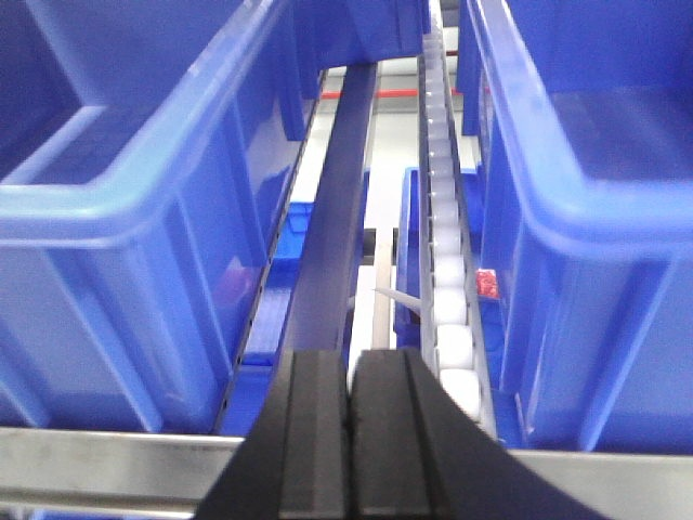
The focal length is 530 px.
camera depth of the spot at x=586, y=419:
25.3 cm
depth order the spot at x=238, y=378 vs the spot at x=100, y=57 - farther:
the spot at x=100, y=57
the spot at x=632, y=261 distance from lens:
18.8 cm
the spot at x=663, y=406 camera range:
24.0 cm
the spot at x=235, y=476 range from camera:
7.5 cm
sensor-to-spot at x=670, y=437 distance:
25.5 cm
